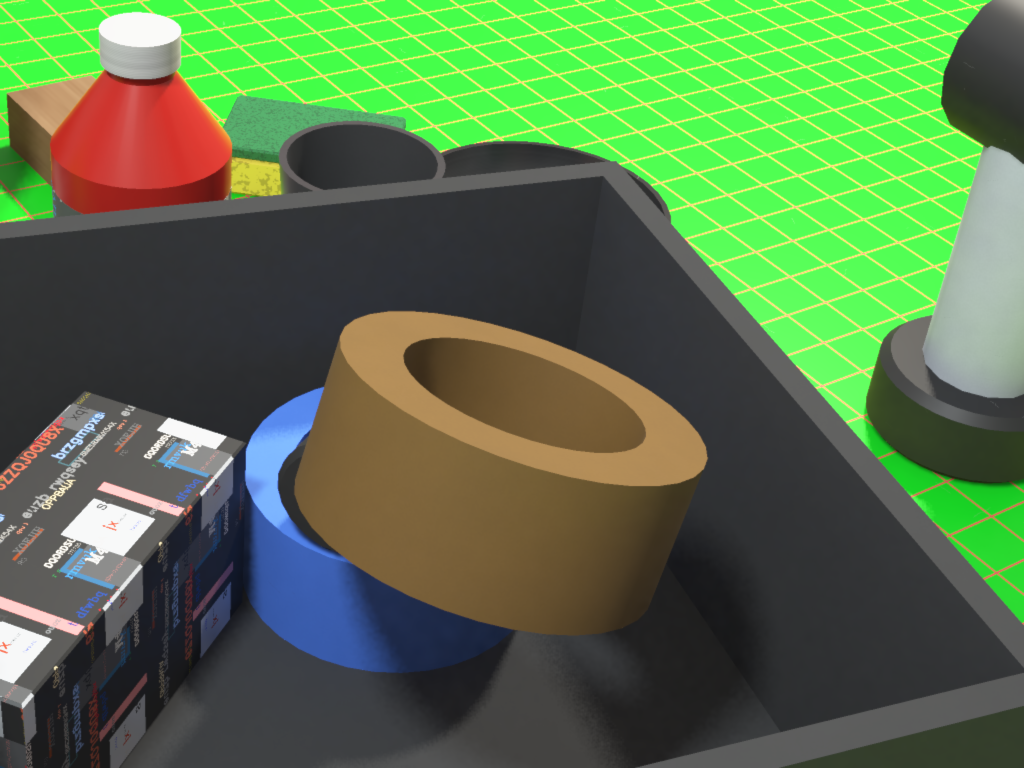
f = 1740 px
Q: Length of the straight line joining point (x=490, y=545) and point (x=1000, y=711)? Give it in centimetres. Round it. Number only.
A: 14
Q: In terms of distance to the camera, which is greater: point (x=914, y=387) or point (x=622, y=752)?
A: point (x=914, y=387)
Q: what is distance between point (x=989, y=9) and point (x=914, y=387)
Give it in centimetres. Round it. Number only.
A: 16
